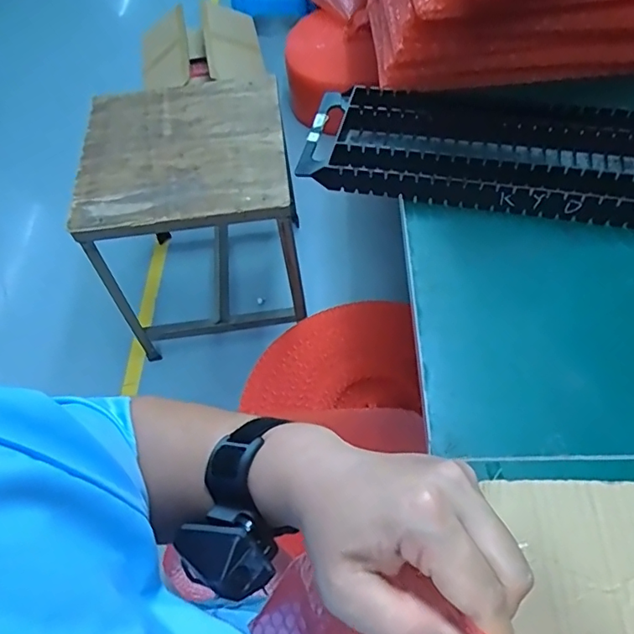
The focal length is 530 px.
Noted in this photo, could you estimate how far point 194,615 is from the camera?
262 mm

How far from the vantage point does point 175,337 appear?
1275 mm

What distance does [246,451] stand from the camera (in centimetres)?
30.5

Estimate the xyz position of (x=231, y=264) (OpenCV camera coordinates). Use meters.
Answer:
(-0.242, -0.148, 1.487)

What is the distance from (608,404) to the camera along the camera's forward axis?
414 mm

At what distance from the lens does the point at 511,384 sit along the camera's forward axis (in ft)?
1.39

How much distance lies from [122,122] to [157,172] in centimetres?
16.2

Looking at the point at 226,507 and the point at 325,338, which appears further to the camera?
the point at 325,338

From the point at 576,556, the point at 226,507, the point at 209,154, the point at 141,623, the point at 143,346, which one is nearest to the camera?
the point at 141,623

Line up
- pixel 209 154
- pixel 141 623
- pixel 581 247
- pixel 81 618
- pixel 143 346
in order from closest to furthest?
pixel 81 618 → pixel 141 623 → pixel 581 247 → pixel 209 154 → pixel 143 346

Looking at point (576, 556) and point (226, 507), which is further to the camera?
point (576, 556)

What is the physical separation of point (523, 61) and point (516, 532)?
50.5cm

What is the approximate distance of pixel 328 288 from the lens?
4.715ft

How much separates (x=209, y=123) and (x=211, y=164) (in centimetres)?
13.0

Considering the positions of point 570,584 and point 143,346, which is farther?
point 143,346

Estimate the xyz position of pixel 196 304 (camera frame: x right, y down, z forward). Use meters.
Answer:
(-0.359, -0.036, 1.576)

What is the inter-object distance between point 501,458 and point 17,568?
315mm

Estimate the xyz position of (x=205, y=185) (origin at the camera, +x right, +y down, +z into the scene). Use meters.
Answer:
(-0.210, -0.246, 0.991)

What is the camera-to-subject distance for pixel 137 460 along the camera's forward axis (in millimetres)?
344

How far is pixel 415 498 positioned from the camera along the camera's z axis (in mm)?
230

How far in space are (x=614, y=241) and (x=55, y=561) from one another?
1.653 ft

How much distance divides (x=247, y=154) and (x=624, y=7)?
64.6 centimetres

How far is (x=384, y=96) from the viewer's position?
23.43 inches
